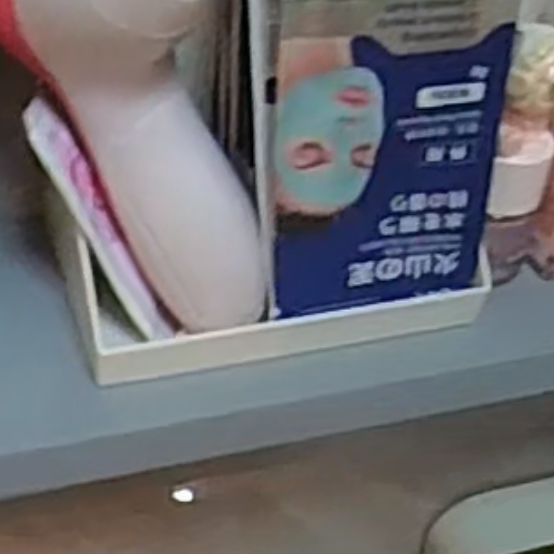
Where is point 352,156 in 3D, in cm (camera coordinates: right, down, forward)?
(2.0, -3.2, 30.1)

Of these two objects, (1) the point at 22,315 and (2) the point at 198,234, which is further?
(1) the point at 22,315

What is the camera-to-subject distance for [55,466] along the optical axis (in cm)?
30.2

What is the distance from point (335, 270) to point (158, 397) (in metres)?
0.06

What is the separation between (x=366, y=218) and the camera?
31.4 cm

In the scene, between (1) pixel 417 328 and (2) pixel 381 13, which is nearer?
(2) pixel 381 13

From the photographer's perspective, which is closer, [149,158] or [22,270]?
[149,158]

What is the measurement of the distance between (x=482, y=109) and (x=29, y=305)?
14.9 cm

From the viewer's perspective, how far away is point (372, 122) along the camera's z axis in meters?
0.30

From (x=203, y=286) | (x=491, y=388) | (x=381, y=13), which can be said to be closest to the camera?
(x=381, y=13)

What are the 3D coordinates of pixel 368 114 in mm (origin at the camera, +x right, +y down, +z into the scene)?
(24, -42, 295)

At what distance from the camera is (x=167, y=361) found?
12.22 inches

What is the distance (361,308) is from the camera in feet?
1.07

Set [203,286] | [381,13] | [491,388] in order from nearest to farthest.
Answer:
[381,13]
[203,286]
[491,388]

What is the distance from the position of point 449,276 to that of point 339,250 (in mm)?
36

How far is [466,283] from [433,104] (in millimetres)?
59

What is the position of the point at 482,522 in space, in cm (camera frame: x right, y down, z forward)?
(9.9, 11.9, 54.9)

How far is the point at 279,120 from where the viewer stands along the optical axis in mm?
290

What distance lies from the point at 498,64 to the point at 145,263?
0.348 ft

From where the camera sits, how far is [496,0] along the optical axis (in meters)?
0.29

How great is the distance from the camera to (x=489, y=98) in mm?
301

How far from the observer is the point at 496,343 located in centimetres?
33.8

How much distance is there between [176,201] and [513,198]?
0.10m
